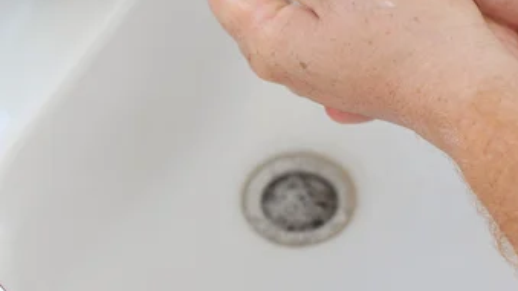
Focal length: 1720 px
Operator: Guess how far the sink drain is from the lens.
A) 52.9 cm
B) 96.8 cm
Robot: B
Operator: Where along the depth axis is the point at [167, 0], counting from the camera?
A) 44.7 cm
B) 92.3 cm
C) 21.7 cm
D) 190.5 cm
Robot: B
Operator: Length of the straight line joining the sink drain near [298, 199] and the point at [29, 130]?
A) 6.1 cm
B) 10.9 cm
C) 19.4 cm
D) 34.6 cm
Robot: C
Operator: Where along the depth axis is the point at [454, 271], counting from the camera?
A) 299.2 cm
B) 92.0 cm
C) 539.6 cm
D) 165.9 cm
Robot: B
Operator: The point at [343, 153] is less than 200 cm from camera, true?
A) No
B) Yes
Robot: B
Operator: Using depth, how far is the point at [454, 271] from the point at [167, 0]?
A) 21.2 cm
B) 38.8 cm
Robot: A
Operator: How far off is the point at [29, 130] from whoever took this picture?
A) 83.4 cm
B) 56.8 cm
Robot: A
